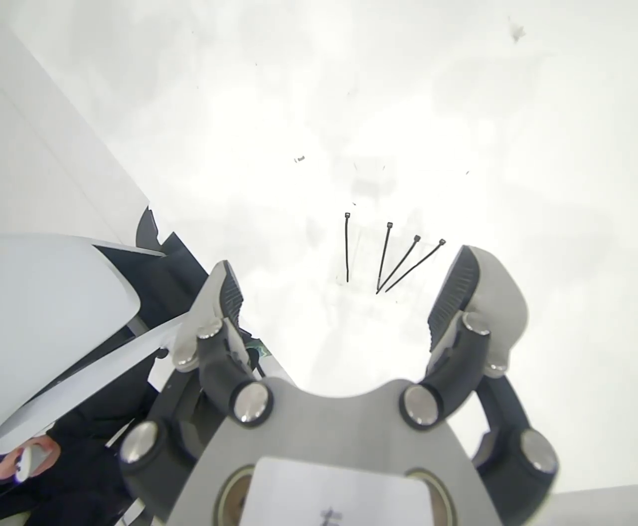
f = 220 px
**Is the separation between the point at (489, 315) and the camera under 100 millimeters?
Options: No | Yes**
Yes

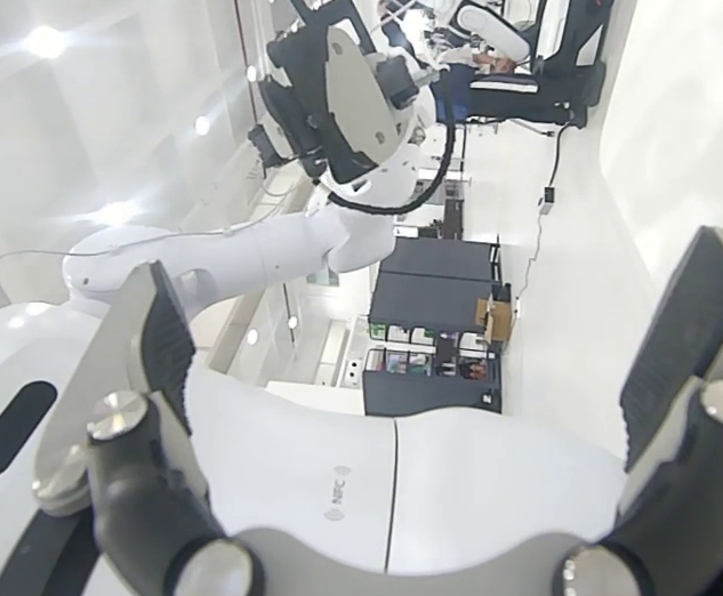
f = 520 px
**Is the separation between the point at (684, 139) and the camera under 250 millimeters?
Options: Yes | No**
No

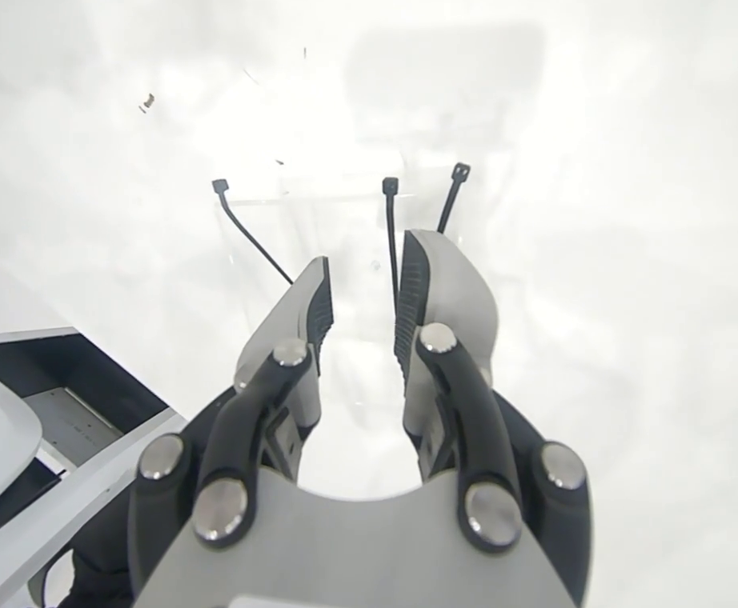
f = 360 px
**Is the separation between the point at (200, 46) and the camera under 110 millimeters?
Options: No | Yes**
No

